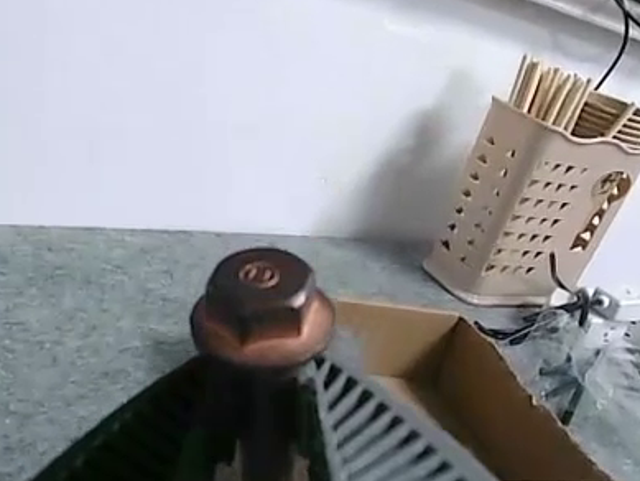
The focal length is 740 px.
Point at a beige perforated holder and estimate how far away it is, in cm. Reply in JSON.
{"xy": [542, 188], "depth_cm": 59.7}
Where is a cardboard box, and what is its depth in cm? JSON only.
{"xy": [428, 353], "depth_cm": 45.6}
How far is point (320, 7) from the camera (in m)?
0.54
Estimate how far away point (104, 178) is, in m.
0.51
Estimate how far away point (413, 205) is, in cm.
69.5
